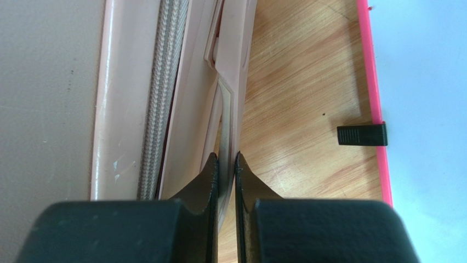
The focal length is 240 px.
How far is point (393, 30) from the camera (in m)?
0.13
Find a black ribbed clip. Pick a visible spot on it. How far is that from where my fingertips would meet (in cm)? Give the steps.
Where the fingertips would meet: at (229, 157), depth ~ 14.9 cm
Black ribbed clip: at (360, 135), depth ~ 14.5 cm
Forward = object depth - fingertip depth = 14.5 - 14.9 = -0.4 cm
Right of the fingertips ~ 8.1 cm
Down from the fingertips ~ -1.4 cm
Straight-line distance = sqrt(forward**2 + right**2 + down**2) = sqrt((-0.4)**2 + 8.1**2 + (-1.4)**2) = 8.2 cm
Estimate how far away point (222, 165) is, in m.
0.12
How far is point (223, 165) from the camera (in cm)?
12.4
